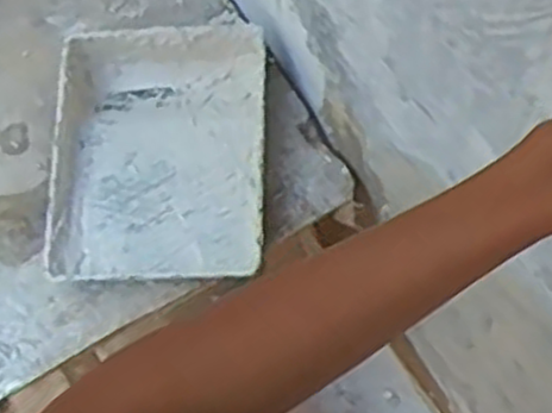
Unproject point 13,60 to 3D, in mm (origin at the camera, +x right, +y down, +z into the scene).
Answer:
(-397, -223, 1379)

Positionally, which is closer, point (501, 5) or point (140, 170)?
point (501, 5)

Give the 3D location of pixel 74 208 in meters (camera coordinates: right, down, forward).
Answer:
(-0.270, 0.003, 1.215)

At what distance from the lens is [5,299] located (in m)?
1.206

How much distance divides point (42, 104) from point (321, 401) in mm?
700

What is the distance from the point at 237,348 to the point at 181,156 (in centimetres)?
85.0

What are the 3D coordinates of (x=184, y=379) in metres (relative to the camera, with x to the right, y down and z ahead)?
(-0.041, 0.078, 0.404)

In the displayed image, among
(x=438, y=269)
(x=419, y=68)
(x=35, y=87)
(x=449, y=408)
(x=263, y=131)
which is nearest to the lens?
(x=438, y=269)

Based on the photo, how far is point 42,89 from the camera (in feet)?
4.250

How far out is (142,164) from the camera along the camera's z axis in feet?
4.067

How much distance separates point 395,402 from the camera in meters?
1.566

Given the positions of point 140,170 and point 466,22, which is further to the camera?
point 140,170

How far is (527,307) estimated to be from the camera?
3.003 feet

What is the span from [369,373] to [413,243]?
1.230 m

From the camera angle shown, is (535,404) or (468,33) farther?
(535,404)

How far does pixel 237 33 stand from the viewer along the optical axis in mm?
1257

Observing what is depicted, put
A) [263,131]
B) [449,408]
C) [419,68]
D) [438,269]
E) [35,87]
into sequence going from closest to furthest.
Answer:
[438,269], [419,68], [263,131], [35,87], [449,408]

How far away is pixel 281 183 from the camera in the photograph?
1.217 metres

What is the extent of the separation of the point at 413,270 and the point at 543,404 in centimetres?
73.8

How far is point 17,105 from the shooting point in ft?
4.371

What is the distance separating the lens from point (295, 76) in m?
1.221

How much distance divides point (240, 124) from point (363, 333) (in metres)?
0.843

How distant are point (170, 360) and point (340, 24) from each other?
665 mm
